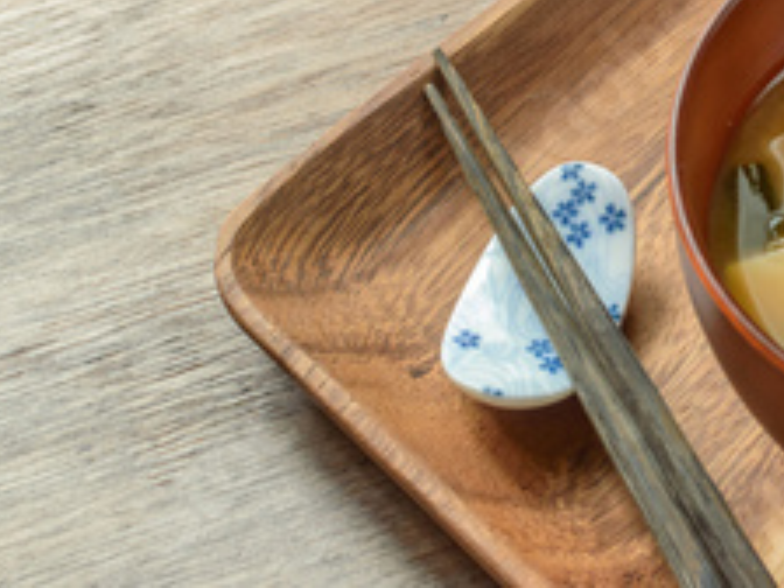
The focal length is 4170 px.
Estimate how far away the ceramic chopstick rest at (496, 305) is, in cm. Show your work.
Edges: (621, 180), (473, 399)
Actual span: about 5.2 cm
Span in the image = sqrt((621 - 473)^2 + (399 - 180)^2) = 264 px
Distance = focal length * actual span / span in the image = 4170 * 5.2 / 264 = 82.1 cm
